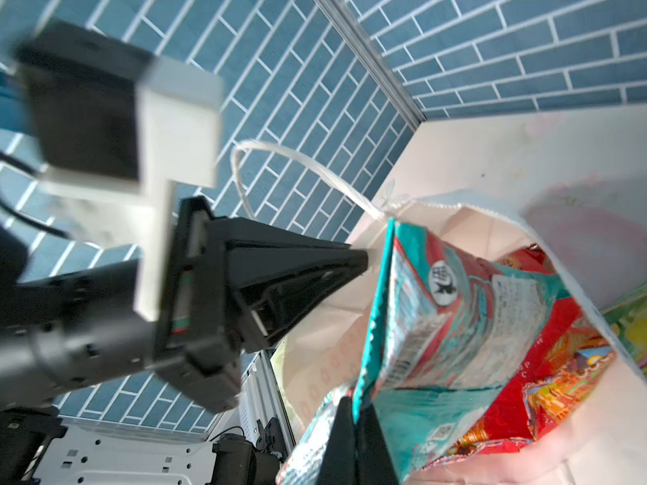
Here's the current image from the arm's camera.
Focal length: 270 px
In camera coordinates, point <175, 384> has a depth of 114 mm.
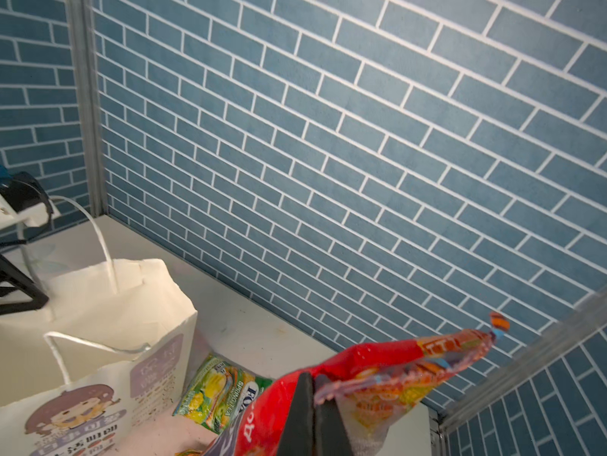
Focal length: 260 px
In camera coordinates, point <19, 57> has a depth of 561 mm.
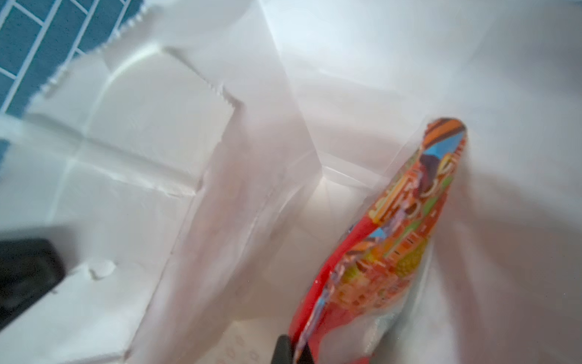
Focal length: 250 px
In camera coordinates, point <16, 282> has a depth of 62 mm.
